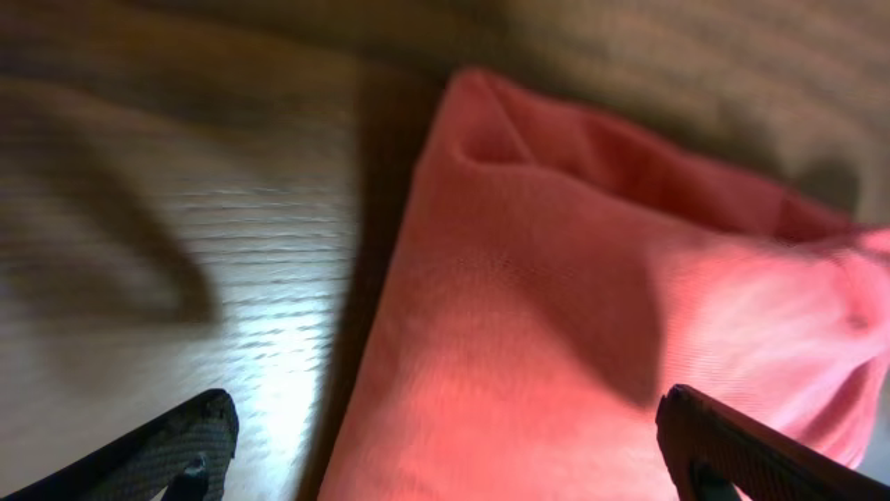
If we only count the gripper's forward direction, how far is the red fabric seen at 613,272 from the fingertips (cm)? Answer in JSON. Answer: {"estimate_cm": 3.1}
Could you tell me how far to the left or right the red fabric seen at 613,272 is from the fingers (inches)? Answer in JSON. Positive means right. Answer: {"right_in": 1.7}
